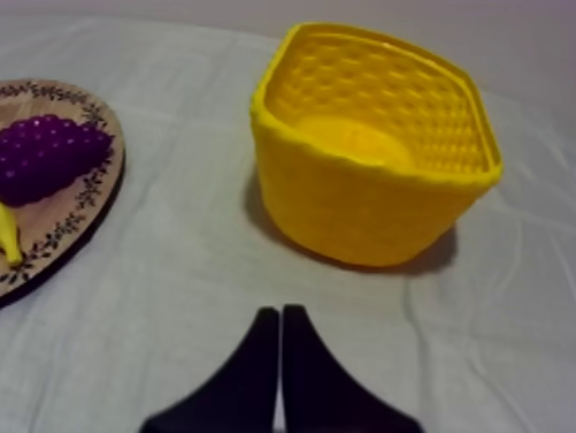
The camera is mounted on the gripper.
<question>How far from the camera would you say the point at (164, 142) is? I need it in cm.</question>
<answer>40 centimeters</answer>
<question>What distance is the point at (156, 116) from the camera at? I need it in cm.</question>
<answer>43 centimeters</answer>
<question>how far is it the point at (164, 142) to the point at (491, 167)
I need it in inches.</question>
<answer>11 inches</answer>
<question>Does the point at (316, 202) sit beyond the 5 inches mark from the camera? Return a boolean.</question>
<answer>true</answer>
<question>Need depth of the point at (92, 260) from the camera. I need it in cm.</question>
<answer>30 centimeters</answer>
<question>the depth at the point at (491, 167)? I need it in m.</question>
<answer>0.29 meters</answer>
